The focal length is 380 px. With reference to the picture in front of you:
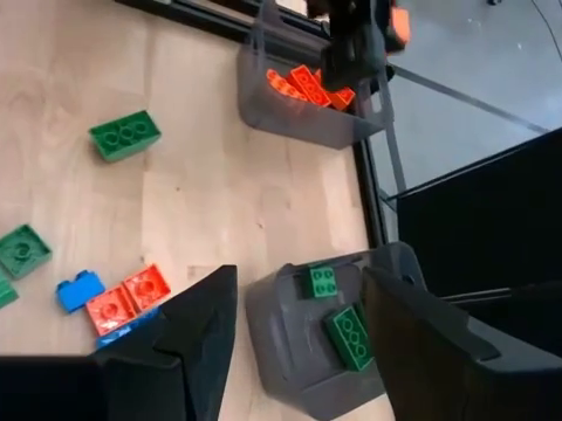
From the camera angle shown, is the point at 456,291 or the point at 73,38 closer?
the point at 73,38

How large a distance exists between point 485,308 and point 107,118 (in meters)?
1.384

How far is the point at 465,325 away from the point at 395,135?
213.1 centimetres

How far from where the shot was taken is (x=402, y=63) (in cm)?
235.5

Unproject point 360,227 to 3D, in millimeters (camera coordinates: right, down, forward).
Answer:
(109, 24, 527)

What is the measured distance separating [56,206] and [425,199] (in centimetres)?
161.8

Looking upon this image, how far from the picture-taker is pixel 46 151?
13.42 inches

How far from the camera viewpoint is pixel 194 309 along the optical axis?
72 mm

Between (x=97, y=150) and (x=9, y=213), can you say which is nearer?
(x=9, y=213)

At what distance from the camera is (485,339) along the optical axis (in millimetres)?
64

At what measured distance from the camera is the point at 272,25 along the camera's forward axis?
0.483 meters

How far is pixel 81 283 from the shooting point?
0.977ft

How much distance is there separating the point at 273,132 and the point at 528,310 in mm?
1171

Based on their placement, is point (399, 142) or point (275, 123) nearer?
point (275, 123)

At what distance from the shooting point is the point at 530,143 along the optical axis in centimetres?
137.6

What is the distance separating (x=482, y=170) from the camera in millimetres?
1507

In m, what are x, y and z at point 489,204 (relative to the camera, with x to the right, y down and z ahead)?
(0.780, -0.024, 1.435)

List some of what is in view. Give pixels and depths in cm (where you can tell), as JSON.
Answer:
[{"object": "green bin", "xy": [300, 339], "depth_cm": 42.4}, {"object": "orange bin", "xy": [312, 99]}]
